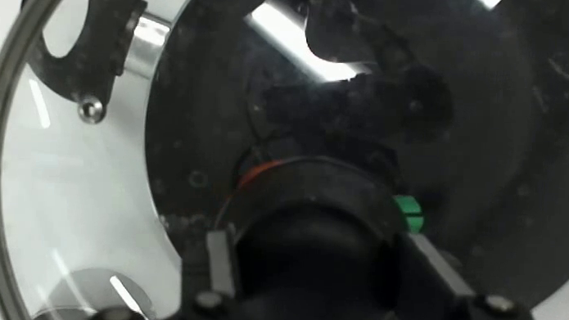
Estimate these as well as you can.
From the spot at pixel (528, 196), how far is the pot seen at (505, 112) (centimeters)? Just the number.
3.0
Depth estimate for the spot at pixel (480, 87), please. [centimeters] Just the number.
21.0
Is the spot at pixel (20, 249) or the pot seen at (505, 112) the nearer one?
pot seen at (505, 112)
